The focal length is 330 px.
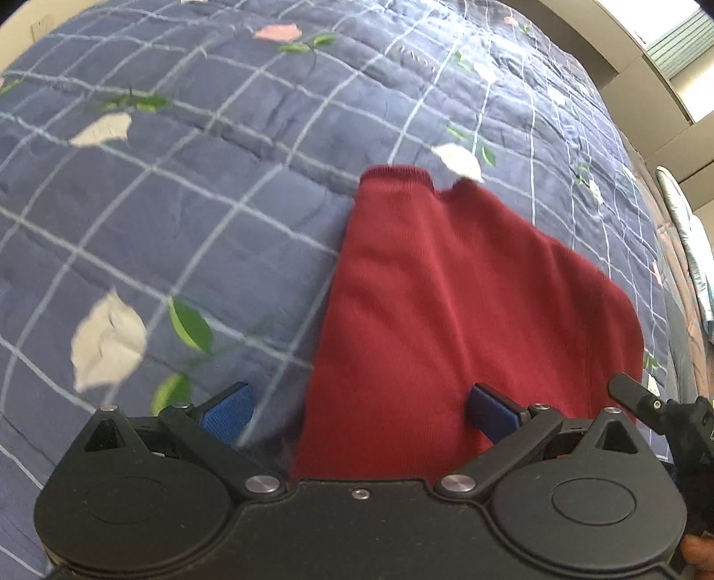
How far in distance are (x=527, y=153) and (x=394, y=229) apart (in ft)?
0.827

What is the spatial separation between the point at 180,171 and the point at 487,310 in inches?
7.69

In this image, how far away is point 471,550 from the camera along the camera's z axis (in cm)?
4.2

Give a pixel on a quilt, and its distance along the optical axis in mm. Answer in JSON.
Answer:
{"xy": [178, 200], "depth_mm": 164}

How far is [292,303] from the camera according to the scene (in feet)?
0.558

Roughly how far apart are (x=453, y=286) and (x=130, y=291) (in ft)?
0.541

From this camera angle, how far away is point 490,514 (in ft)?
0.167

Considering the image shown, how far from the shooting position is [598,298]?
17.9 cm

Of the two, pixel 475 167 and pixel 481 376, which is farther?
pixel 475 167

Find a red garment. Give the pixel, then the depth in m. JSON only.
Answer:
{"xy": [451, 312], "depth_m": 0.151}

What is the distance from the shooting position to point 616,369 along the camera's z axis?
175 millimetres

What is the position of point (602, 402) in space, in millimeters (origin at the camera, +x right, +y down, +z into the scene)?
(155, 61, 168)

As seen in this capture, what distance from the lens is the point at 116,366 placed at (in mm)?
126

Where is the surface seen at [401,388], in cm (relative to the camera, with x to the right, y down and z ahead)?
(1.5, 3.2, 12.8)

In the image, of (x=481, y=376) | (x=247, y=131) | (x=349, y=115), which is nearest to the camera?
(x=481, y=376)

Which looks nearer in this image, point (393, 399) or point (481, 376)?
point (393, 399)

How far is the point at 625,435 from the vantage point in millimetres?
69

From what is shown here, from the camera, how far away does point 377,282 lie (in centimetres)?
14.9
